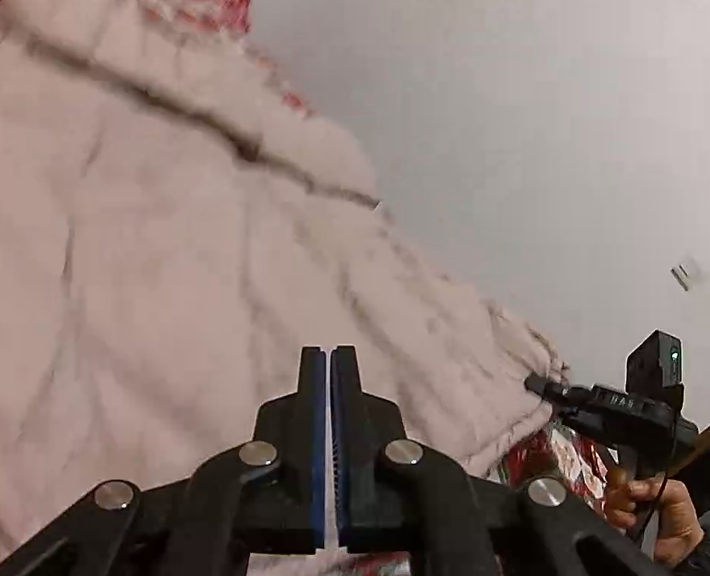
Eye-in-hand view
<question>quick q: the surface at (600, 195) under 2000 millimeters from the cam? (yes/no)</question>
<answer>Yes.</answer>
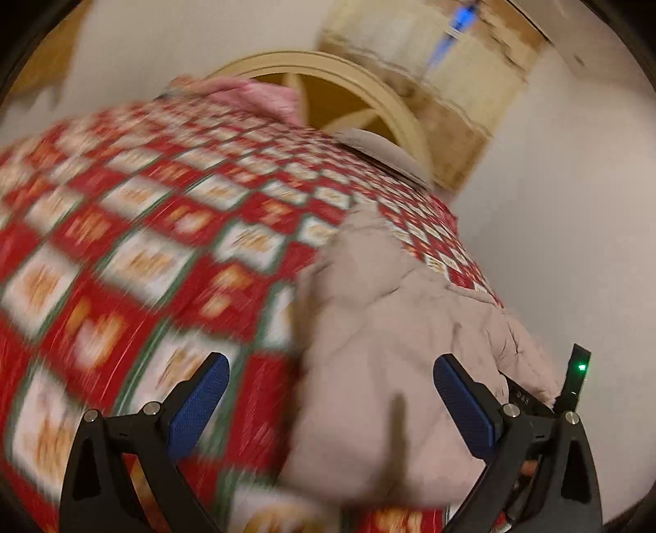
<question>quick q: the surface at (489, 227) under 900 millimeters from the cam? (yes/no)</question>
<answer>No.</answer>
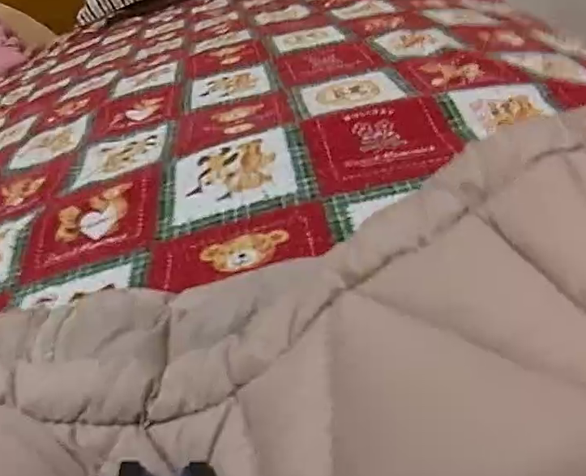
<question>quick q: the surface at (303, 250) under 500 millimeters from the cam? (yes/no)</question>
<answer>Yes.</answer>
